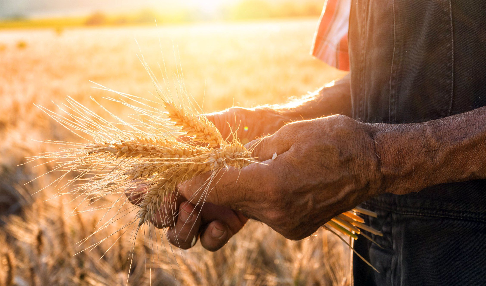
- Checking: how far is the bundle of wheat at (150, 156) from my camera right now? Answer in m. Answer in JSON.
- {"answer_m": 0.399}
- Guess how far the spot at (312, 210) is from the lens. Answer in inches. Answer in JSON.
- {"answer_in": 15.7}
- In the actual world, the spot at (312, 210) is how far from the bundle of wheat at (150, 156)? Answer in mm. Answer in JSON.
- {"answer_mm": 154}
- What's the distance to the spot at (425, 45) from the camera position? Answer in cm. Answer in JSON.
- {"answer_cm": 40.9}
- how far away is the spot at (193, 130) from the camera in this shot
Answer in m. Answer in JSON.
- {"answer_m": 0.419}
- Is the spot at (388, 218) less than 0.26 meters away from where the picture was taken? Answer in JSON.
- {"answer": false}
